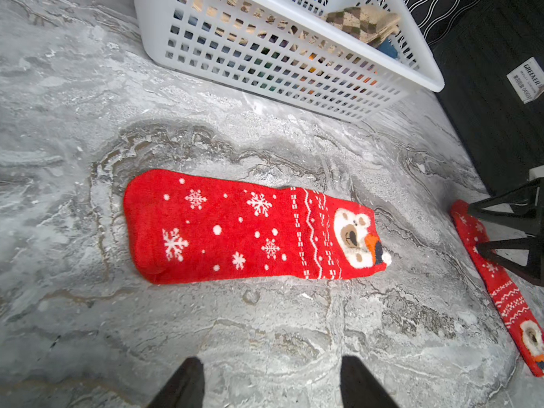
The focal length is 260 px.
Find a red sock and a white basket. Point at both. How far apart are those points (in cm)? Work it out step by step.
Red sock: pixel (210, 229), depth ≈ 20.5 cm
White basket: pixel (262, 46), depth ≈ 22.5 cm
Offset in the image plane ≈ 15.0 cm
Depth offset = 22.5 - 20.5 = 2.0 cm
Straight-line distance = √(offset in the image plane² + depth offset²) = √(15.0² + 2.0²) = 15.1 cm
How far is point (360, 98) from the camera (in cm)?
30.9
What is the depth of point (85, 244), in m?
0.16
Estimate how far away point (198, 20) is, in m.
0.20
